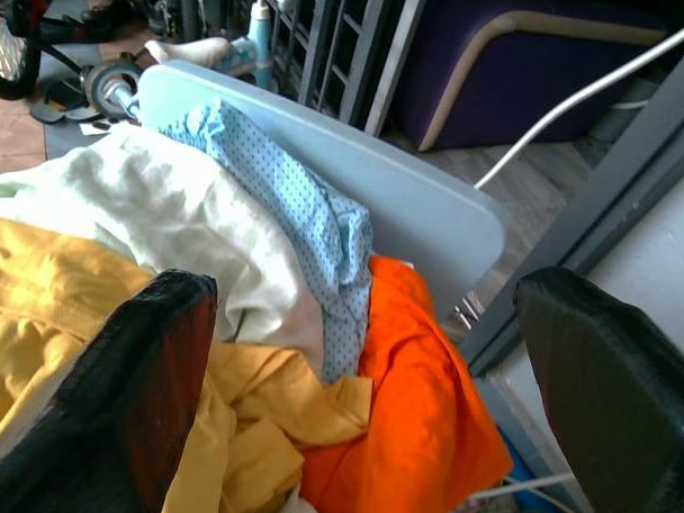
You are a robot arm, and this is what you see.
From the camera, how far is the spot at pixel <79, 177>, in mm? No need to be exact.
The depth is 312 mm.
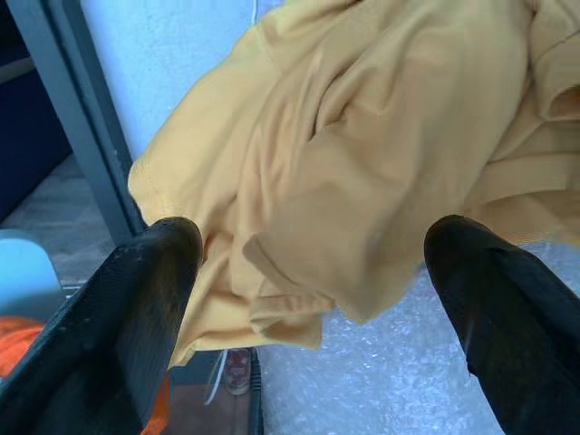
From the camera, how far is the spot at pixel <468, 250>, in mm? No need to be exact.
The depth is 82 mm.
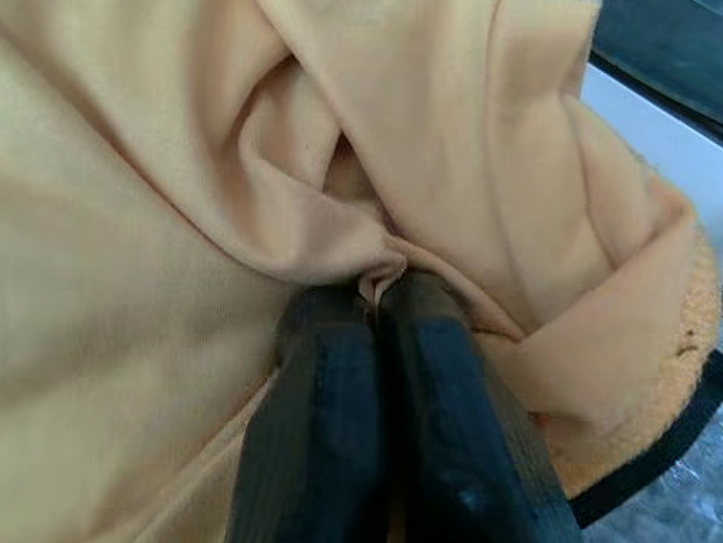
From the camera, how far is the spot at pixel <160, 177>, in mm? No need to be exact.
The depth is 87 mm.
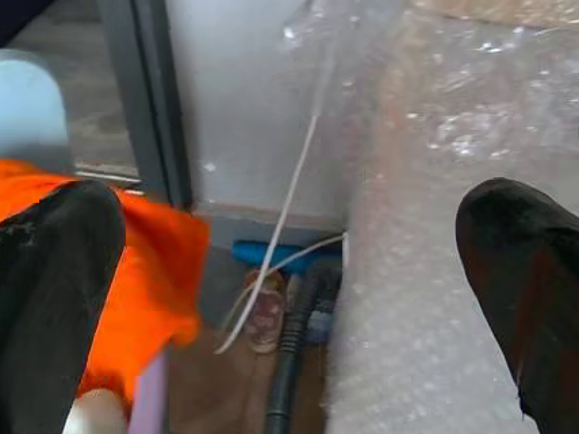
From the camera, how far is the spot at pixel <99, 229>, in mm? No need to be exact.
The depth is 92 mm.
